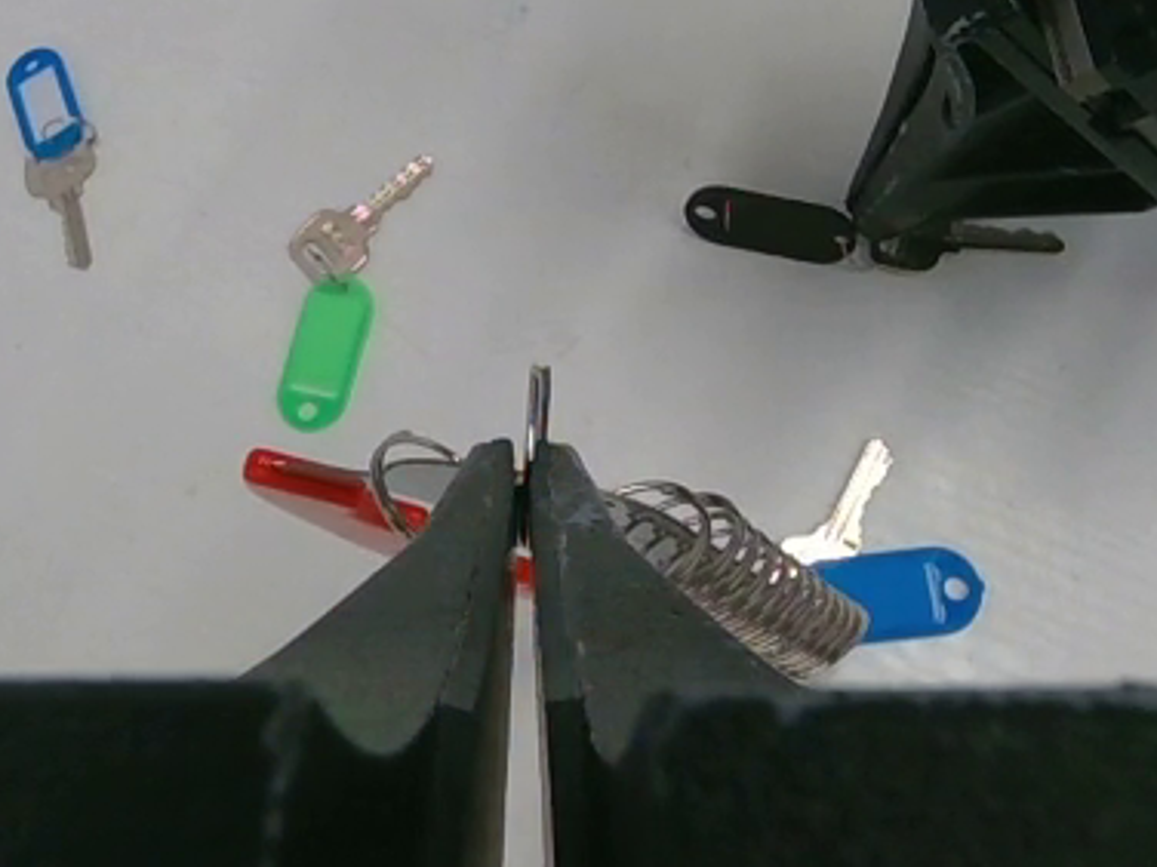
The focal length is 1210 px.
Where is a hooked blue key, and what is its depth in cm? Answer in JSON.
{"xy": [53, 127], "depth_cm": 41.3}
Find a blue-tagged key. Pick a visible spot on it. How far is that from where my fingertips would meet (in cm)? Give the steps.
Where the fingertips would meet: pixel (522, 468), depth ~ 14.9 cm
Blue-tagged key: pixel (921, 594), depth ~ 30.4 cm
Ahead = object depth - fingertip depth = 30.4 - 14.9 = 15.5 cm
Right of the fingertips ~ 9.9 cm
Down from the fingertips ~ 5.0 cm
Straight-line distance = sqrt(ahead**2 + right**2 + down**2) = sqrt(15.5**2 + 9.9**2 + 5.0**2) = 19.1 cm
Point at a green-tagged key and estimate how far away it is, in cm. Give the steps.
Position in the image: (333, 324)
Opposite edges: (304, 430), (346, 282)
Size in the image = sqrt((346 - 304)**2 + (430 - 282)**2) = 154 px
Real size ~ 4.6 cm
Distance = focal length * real size / size in the image = 1210 * 4.6 / 154 = 36.1 cm
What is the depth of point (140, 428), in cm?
36.8
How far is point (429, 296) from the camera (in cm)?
36.5
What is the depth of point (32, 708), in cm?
3.3
